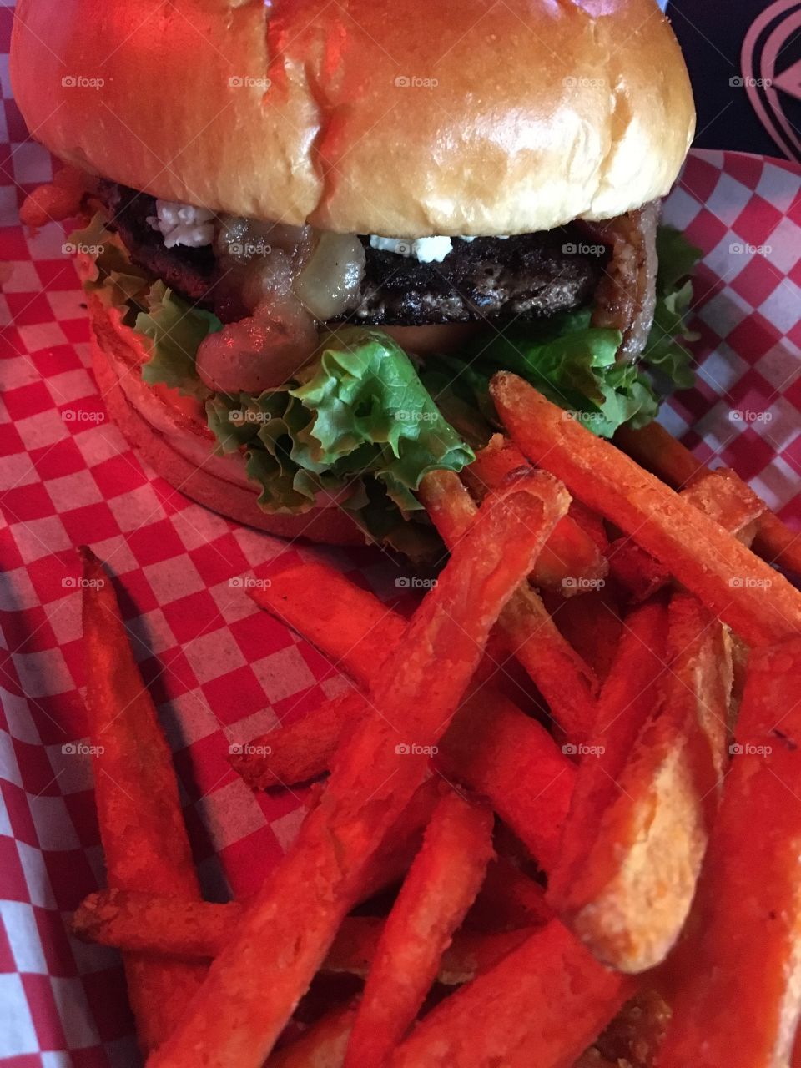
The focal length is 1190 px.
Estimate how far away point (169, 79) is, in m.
0.18
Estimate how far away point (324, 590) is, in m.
0.19
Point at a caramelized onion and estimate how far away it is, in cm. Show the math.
Position in the image: (259, 348)
Edges: (201, 378), (312, 319)
Span in pixels = √((312 - 201)² + (378 - 319)²) = 126 px
Actual span ≈ 2.1 cm
Depth = focal length · actual span / span in pixels = 1190 · 2.1 / 126 = 19.8 cm
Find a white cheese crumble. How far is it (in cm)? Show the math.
Position in the image: (420, 246)
Edges: (370, 246), (506, 239)
Span in pixels = √((506 - 370)² + (246 - 239)²) = 136 px
Actual span ≈ 2.3 cm
Depth = focal length · actual span / span in pixels = 1190 · 2.3 / 136 = 20.1 cm
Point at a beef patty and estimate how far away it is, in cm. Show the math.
Position in the image: (394, 275)
Edges: (129, 250), (595, 284)
Span in pixels = √((595 - 129)² + (284 - 250)²) = 467 px
Actual span ≈ 8.0 cm
Depth = focal length · actual span / span in pixels = 1190 · 8.0 / 467 = 20.4 cm
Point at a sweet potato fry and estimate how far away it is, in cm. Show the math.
Position in the image: (137, 800)
Edges: (86, 548), (171, 1030)
Span in pixels = √((171 - 86)² + (1030 - 548)²) = 489 px
Actual span ≈ 7.2 cm
Depth = focal length · actual span / span in pixels = 1190 · 7.2 / 489 = 17.5 cm
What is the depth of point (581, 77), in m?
0.18
